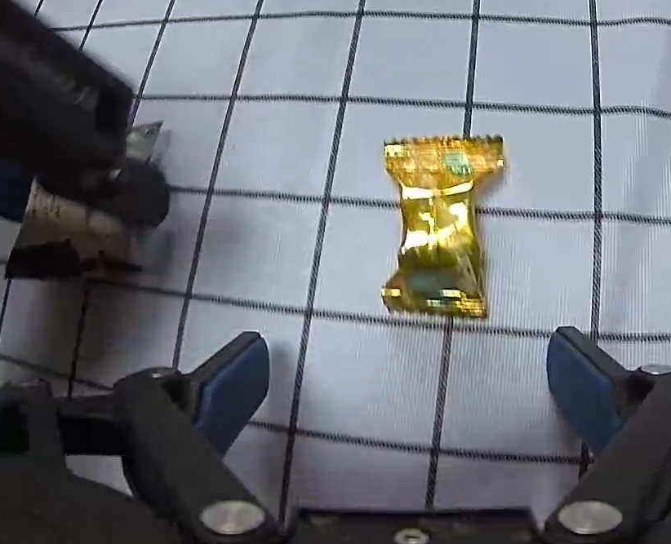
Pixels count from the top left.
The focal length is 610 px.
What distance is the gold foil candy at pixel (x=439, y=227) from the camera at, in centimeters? 16.8 cm
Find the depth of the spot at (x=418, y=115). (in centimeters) 18.8 cm
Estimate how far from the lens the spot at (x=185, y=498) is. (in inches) 2.6 in
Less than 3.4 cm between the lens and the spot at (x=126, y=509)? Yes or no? No
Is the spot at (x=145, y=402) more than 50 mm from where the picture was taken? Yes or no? Yes
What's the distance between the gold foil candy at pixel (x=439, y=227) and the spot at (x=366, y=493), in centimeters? 7.8 cm
